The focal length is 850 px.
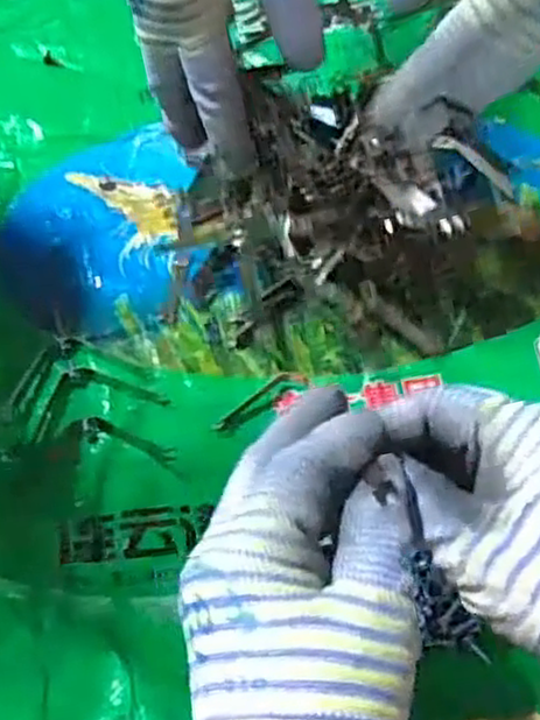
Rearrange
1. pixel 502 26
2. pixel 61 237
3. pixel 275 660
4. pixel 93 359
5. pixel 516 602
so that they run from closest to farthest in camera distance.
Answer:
pixel 275 660, pixel 516 602, pixel 502 26, pixel 93 359, pixel 61 237

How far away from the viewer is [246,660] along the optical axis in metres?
0.234

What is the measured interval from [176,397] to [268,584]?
21.6cm

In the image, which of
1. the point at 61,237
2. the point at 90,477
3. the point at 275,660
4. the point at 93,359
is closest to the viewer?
the point at 275,660

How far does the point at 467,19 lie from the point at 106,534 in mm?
277

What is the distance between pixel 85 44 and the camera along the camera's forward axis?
23.30 inches

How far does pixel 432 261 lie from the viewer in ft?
1.603

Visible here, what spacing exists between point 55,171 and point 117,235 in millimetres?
64

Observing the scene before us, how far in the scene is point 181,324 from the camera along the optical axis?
474 millimetres

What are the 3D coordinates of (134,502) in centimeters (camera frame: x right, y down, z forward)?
(-6.6, 7.0, 40.8)

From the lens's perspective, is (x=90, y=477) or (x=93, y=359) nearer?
(x=90, y=477)

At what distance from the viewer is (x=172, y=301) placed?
482mm

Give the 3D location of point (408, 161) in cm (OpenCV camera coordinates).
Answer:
(7.4, -10.6, 45.9)

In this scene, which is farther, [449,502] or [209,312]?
[209,312]

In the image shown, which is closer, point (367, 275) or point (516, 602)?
point (516, 602)

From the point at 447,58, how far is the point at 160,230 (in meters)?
0.202

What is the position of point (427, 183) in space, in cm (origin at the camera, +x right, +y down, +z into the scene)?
(8.6, -9.7, 47.0)

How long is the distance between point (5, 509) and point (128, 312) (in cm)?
13.7

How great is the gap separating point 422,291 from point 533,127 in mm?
177

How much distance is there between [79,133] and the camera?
551 millimetres

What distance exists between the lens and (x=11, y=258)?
490mm

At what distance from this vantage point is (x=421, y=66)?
38.5 cm

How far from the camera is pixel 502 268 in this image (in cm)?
50.0
